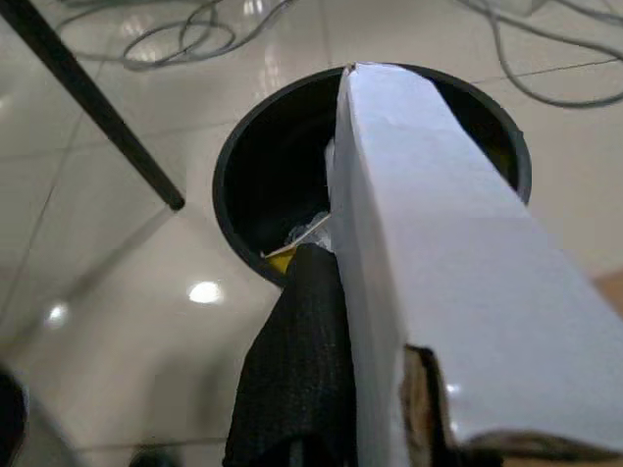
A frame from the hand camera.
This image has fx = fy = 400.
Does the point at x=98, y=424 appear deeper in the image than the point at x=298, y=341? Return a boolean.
true
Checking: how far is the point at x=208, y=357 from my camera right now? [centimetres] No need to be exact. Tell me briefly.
52 cm, roughly.
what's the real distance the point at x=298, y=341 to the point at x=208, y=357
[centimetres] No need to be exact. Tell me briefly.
Roughly 51 cm.
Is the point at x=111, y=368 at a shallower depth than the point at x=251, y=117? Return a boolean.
false
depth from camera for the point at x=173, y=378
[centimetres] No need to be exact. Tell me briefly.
I'd say 52 cm.
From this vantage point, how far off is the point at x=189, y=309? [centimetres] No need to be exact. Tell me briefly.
It's about 57 cm away.
